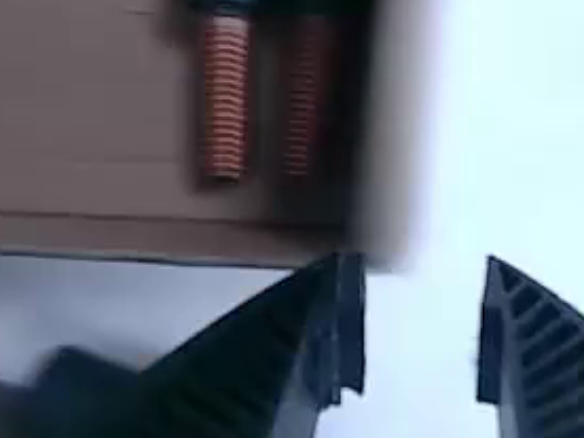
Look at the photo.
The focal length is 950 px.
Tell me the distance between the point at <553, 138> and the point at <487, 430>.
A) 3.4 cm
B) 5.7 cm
B
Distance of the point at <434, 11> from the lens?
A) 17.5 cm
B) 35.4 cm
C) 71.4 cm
A
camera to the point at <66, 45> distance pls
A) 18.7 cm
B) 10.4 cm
A
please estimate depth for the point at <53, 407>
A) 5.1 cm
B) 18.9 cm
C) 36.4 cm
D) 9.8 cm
B
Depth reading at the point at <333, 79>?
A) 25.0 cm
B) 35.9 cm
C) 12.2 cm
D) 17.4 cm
D
